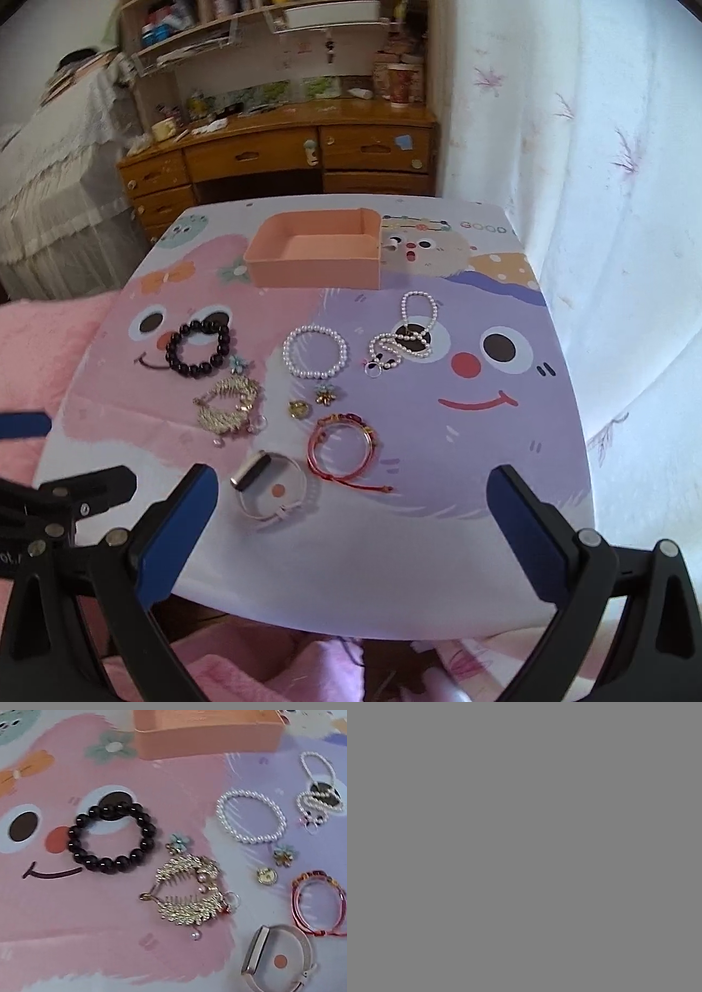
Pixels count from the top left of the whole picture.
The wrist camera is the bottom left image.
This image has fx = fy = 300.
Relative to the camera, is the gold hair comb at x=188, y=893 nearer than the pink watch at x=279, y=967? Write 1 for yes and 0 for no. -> 0
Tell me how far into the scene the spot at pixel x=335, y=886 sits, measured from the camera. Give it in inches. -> The depth is 10.8 inches.
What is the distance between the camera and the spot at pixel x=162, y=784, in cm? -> 34.7 centimeters.
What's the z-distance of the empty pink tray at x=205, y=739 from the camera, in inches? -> The camera is 13.7 inches from the empty pink tray at x=205, y=739.
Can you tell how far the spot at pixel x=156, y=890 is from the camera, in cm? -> About 28.1 centimeters from the camera.
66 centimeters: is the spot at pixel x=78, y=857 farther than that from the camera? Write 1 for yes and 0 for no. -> 0
